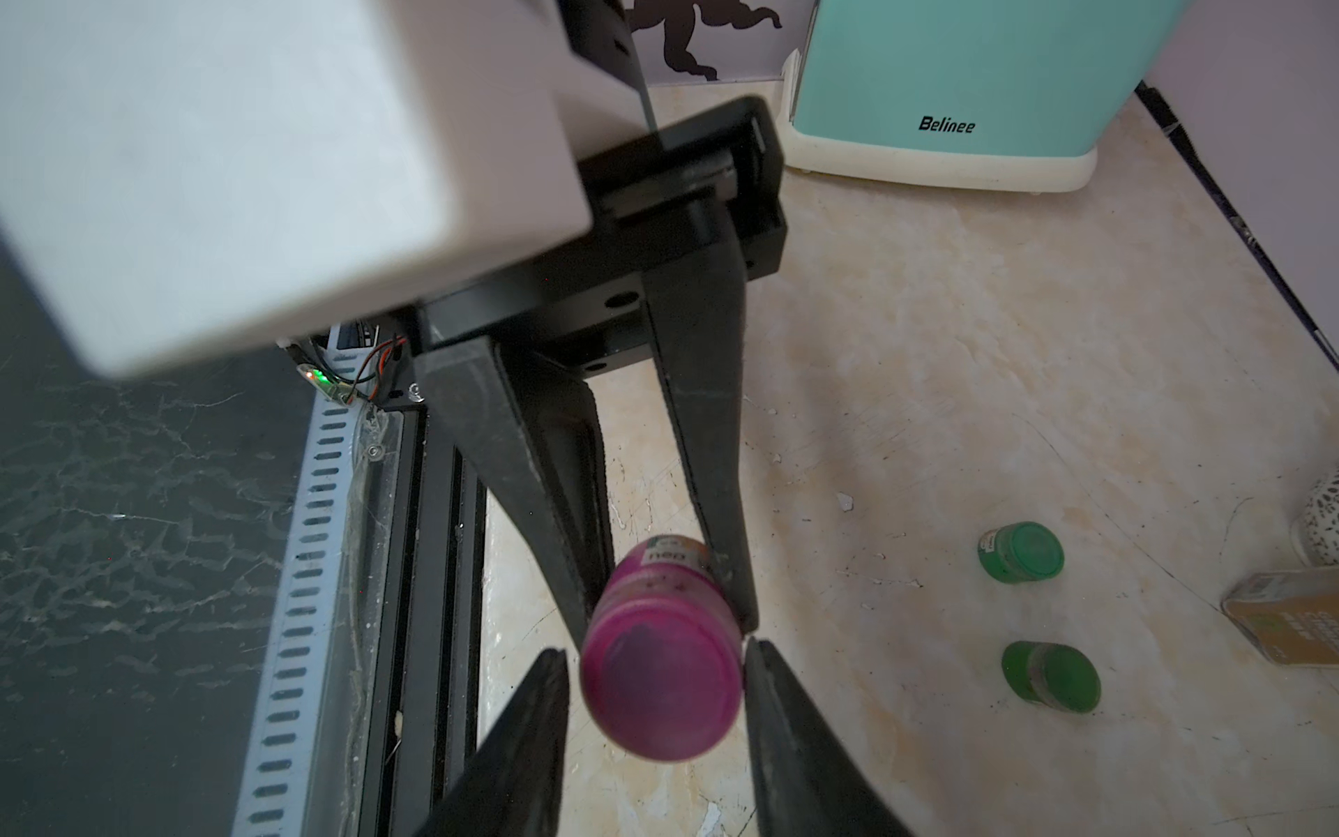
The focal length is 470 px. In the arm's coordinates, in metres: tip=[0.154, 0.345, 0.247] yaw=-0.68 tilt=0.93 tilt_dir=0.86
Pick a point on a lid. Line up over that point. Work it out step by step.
Lid: at (662, 688)
Where the gripper would land: (655, 671)
Offset right in the picture ≈ 0.001 m
Offset up in the picture ≈ -0.003 m
Picture right, in the arm's axes = (cos(yaw), sin(yaw)) = (cos(-0.68), sin(-0.68)) = (0.778, -0.629)
Picture up, in the arm's axes = (-sin(yaw), cos(yaw)) = (0.629, 0.778)
Move = offset right × picture right + offset up × picture up = 0.001 × (0.778, -0.629) + (-0.003) × (0.629, 0.778) = (-0.001, -0.003) m
New position = tip + move = (0.154, 0.345) + (-0.001, -0.003) = (0.153, 0.342) m
Distance to move = √((-0.001)² + (-0.003)²) = 0.003 m
Lined up before the move (within 0.02 m)? 0.003 < 0.02, so yes
